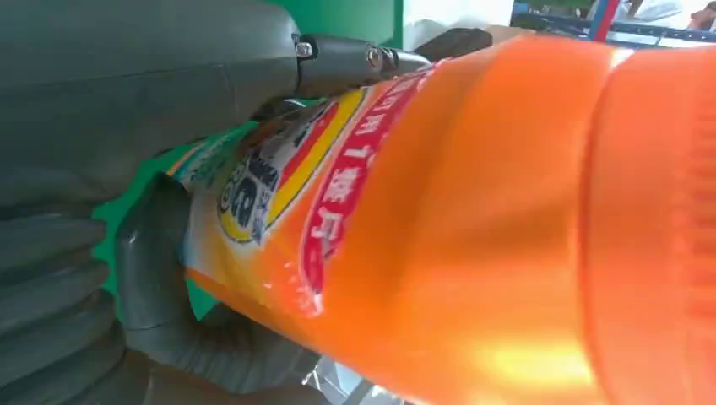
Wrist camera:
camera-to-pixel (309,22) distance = 511 mm.
